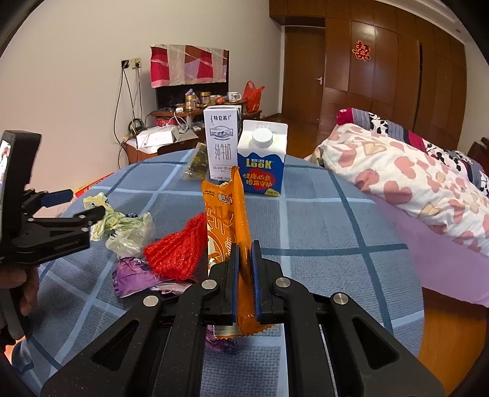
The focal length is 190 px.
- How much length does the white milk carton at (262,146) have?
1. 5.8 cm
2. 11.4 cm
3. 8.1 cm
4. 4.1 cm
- 2
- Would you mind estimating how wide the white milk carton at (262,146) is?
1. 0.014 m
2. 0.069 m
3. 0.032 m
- 2
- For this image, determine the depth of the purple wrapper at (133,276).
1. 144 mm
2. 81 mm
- 1
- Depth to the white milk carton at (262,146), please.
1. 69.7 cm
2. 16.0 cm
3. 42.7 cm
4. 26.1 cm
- 4
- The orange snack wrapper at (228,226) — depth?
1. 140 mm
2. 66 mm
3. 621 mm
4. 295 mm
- 1
